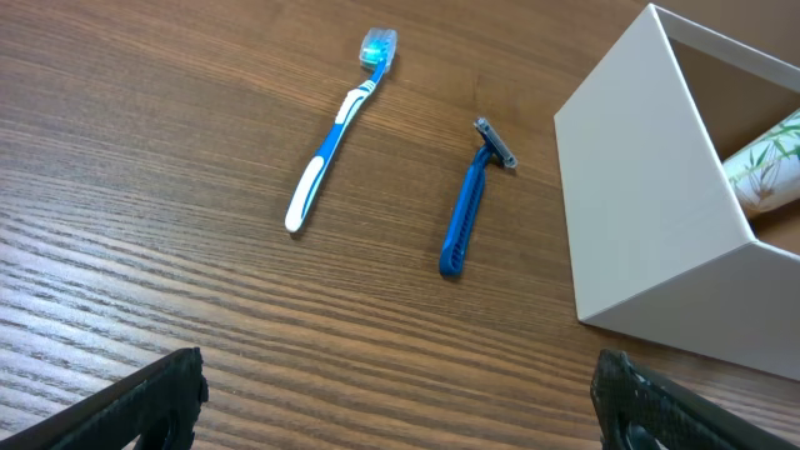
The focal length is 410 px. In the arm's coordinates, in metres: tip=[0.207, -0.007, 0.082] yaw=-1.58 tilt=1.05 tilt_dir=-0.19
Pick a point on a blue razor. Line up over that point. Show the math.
Blue razor: pixel (456, 241)
Spot straight below the gripper: (329, 420)
Offset right in the picture ≈ 0.062 m
Offset up in the picture ≈ 0.094 m
Picture right, in the arm's axes = (cos(yaw), sin(yaw)) = (cos(-1.58), sin(-1.58)) = (-0.009, -1.000)
Picture up, in the arm's axes = (-sin(yaw), cos(yaw)) = (1.000, -0.009)
Move = offset right × picture right + offset up × picture up = 0.062 × (-0.009, -1.000) + 0.094 × (1.000, -0.009) = (0.093, -0.063) m
New position = tip + move = (0.207, -0.007) + (0.093, -0.063) = (0.300, -0.070) m
Distance to move = √(0.093² + (-0.063)²) = 0.112 m
Lined up before moving (within 0.02 m)? 0.112 ≥ 0.02, so no
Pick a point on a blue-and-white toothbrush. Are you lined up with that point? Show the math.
Blue-and-white toothbrush: pixel (379, 44)
Spot straight below the gripper: (329, 420)
Offset right in the picture ≈ 0.010 m
Offset up in the picture ≈ 0.253 m
Picture right, in the arm's axes = (cos(yaw), sin(yaw)) = (cos(-1.58), sin(-1.58)) = (-0.009, -1.000)
Picture up, in the arm's axes = (-sin(yaw), cos(yaw)) = (1.000, -0.009)
Move = offset right × picture right + offset up × picture up = 0.010 × (-0.009, -1.000) + 0.253 × (1.000, -0.009) = (0.253, -0.012) m
New position = tip + move = (0.207, -0.007) + (0.253, -0.012) = (0.460, -0.019) m
Distance to move = √(0.253² + (-0.012)²) = 0.253 m
Lined up (within 0.02 m)? 0.253 ≥ 0.02, so no
